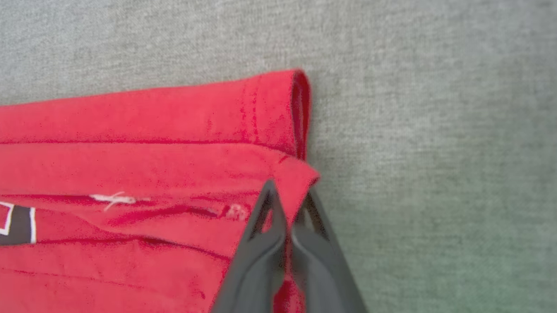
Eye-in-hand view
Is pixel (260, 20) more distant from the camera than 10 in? no
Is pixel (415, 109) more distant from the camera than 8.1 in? no
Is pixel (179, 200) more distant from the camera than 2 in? yes
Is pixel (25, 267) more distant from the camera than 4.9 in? yes
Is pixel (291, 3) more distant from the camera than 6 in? no
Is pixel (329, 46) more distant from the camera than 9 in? no
